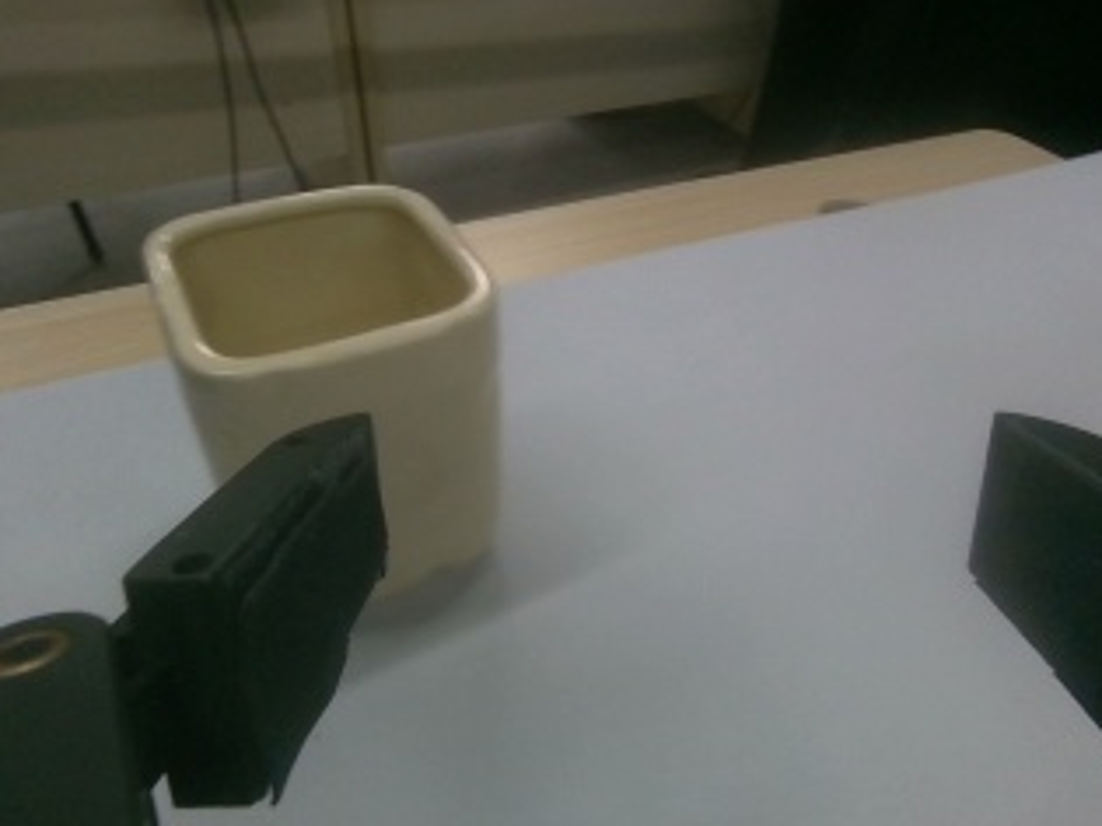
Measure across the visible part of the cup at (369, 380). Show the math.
True span ~ 7.7 cm
Opposite edges: (197, 432), (495, 343)
Apparent span = sqrt((495 - 197)**2 + (432 - 343)**2) = 311 px
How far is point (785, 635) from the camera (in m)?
0.255
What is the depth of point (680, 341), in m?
0.369
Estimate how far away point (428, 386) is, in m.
0.199
